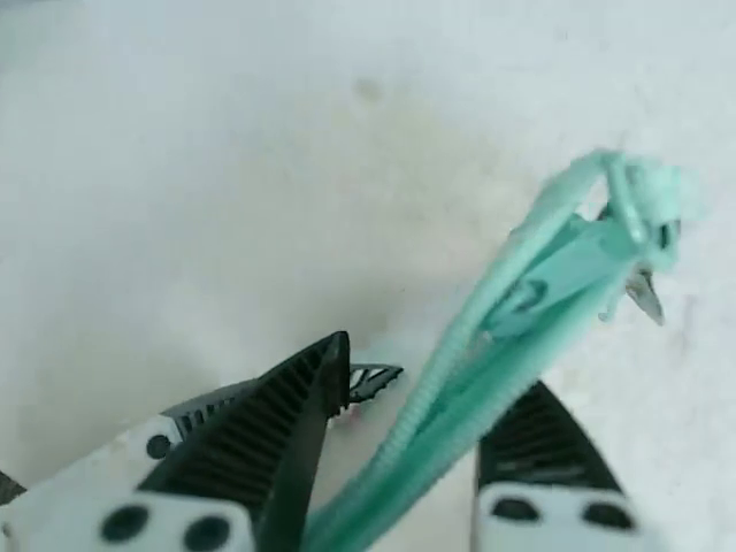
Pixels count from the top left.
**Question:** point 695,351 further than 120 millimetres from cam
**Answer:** yes

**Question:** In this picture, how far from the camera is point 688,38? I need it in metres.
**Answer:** 0.266 metres

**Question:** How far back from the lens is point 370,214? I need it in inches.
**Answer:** 11.6 inches

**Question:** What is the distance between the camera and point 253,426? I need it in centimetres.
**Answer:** 9.8 centimetres

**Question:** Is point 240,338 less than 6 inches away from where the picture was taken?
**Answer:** no

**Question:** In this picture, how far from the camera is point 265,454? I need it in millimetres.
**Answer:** 91 millimetres

